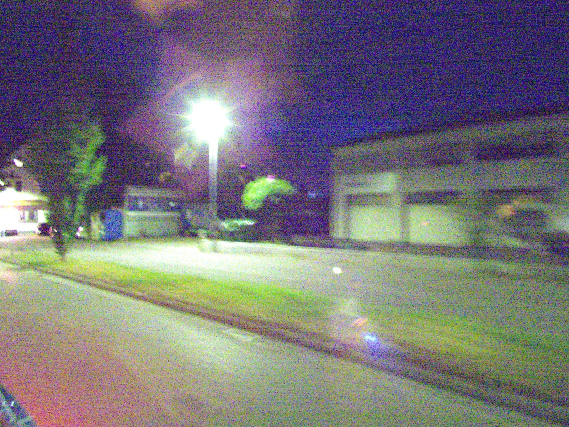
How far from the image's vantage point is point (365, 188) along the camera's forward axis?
72.8 feet

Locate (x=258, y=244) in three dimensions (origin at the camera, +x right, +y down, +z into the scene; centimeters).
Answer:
(-125, 146, 1712)

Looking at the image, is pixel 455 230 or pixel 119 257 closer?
pixel 119 257

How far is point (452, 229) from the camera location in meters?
19.1

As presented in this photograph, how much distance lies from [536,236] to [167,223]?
960 inches

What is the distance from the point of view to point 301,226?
3445cm

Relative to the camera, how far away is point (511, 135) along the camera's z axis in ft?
56.6

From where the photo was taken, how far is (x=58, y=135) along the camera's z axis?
12.5 meters

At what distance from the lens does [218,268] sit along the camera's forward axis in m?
11.0

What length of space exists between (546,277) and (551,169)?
10.3m

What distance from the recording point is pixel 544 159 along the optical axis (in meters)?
16.3

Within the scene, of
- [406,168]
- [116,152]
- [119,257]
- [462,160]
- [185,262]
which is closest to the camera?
[185,262]

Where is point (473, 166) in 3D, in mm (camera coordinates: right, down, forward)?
(9585, -2333, 18230)

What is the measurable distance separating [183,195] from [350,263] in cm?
2093

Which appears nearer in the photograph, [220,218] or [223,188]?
[220,218]

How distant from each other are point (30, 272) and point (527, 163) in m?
20.7

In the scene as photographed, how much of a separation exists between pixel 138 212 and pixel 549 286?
25222mm

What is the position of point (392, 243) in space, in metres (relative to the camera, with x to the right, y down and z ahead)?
(6.35, 1.73, 21.00)

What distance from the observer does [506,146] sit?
21393 mm

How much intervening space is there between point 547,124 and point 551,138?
0.69 metres

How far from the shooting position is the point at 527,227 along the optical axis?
53.9ft

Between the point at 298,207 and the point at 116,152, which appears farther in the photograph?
the point at 116,152

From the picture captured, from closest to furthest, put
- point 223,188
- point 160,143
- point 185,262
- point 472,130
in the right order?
point 185,262, point 472,130, point 160,143, point 223,188
